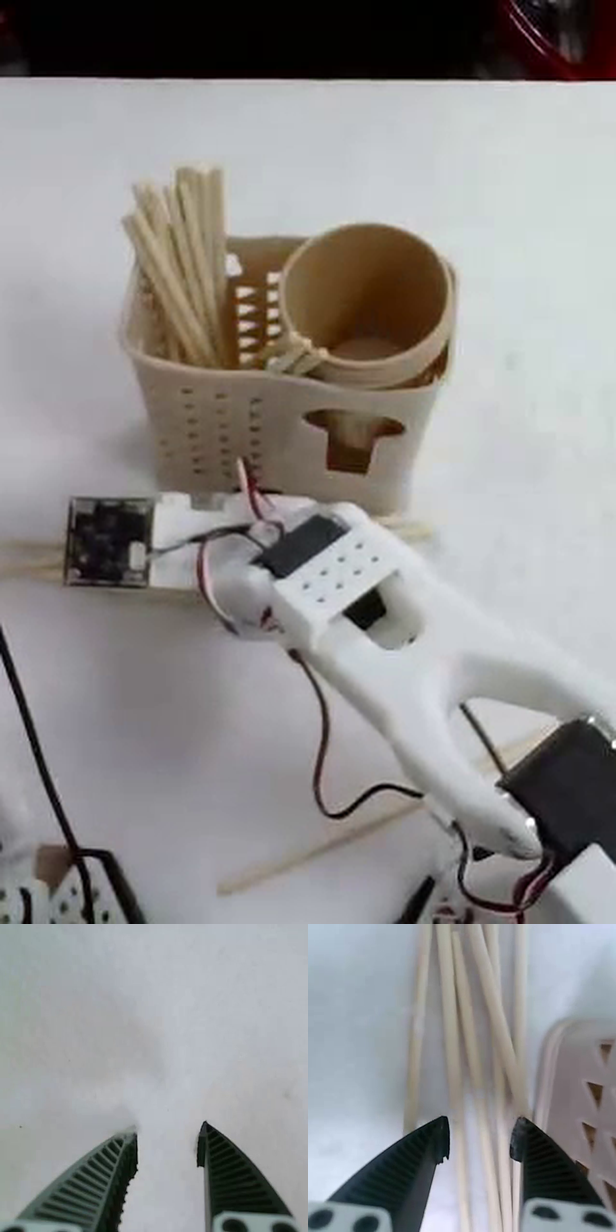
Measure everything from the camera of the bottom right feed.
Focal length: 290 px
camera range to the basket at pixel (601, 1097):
120 millimetres
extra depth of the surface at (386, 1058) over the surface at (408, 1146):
21 millimetres
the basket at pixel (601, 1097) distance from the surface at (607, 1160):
25 millimetres
